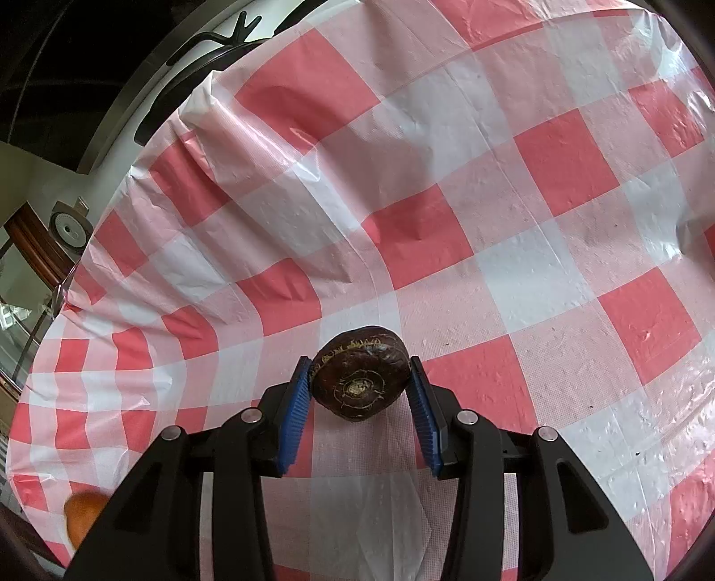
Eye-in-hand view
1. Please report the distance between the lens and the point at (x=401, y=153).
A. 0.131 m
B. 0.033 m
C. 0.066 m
A
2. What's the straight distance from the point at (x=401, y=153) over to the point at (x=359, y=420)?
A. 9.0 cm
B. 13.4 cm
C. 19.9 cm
B
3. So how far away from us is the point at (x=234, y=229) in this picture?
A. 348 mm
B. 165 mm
B
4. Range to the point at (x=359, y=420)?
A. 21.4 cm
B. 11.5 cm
B
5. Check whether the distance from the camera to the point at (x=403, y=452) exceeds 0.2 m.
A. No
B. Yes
A
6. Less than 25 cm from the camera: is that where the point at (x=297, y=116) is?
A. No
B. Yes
B
